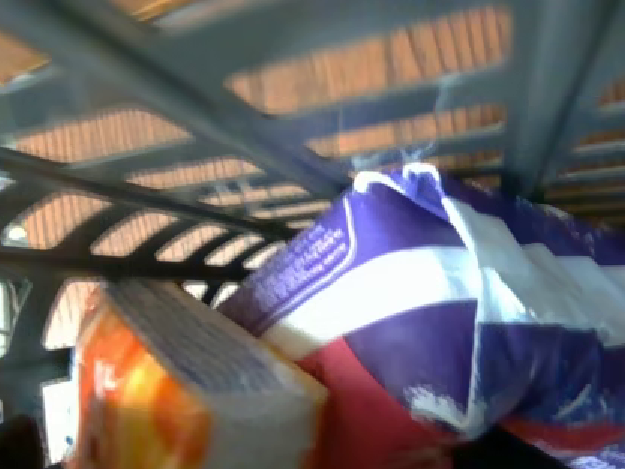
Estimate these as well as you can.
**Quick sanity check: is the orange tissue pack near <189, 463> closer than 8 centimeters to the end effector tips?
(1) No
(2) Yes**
2

